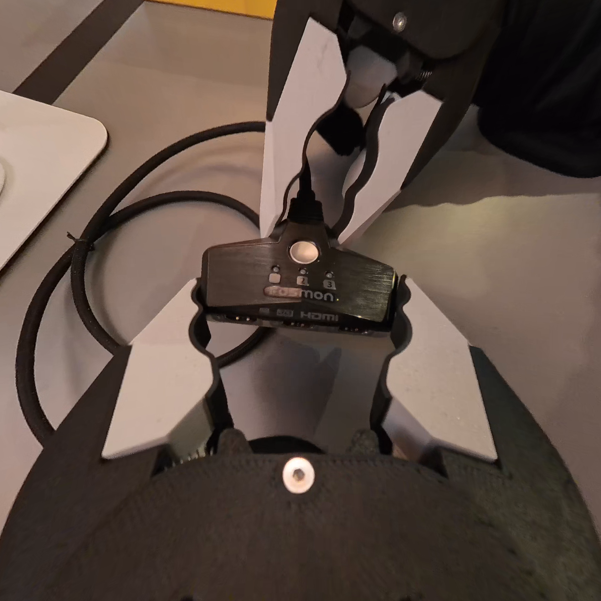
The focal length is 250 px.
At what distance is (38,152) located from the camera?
0.724 ft

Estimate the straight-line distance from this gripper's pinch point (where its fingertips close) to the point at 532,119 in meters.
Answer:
0.252

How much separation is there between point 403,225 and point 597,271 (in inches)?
5.77

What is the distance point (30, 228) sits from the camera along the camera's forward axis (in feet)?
0.641

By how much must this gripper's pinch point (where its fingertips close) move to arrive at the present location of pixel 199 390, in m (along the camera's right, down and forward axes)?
(-0.028, 0.040, -0.082)

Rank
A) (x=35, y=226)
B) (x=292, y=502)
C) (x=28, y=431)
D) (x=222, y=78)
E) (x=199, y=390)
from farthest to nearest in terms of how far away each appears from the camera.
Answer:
(x=222, y=78)
(x=35, y=226)
(x=28, y=431)
(x=199, y=390)
(x=292, y=502)

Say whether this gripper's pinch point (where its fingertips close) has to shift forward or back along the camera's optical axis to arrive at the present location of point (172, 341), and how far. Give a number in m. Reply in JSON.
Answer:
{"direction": "back", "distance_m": 0.066}

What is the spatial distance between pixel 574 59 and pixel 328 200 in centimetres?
19.4

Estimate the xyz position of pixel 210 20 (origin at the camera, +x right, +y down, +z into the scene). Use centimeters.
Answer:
(-10.4, -32.3, 29.0)

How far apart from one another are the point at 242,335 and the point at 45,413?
130 millimetres

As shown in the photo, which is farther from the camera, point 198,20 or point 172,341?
point 198,20

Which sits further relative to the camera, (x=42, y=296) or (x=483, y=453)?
(x=42, y=296)

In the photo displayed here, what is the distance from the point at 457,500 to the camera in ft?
0.151

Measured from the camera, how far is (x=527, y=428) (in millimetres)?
61

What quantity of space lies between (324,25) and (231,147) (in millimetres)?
144

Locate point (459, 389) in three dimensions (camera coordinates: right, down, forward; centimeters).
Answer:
(4.4, 2.5, 7.0)

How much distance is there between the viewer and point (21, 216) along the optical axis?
0.199 metres

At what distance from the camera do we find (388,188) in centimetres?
13.6

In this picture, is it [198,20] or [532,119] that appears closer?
[532,119]

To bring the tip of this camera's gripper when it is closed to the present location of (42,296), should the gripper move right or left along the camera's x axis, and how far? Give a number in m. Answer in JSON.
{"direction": "left", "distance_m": 0.176}

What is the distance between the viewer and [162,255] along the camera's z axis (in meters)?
0.194

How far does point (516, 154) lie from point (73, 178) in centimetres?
38.5

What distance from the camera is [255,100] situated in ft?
0.814

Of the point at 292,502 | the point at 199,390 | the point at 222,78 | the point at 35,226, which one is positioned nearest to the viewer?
the point at 292,502

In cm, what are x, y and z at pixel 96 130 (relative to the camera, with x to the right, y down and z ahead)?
(-18.5, -15.4, 22.9)

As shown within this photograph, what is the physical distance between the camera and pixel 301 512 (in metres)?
0.044

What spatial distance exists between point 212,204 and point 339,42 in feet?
0.450
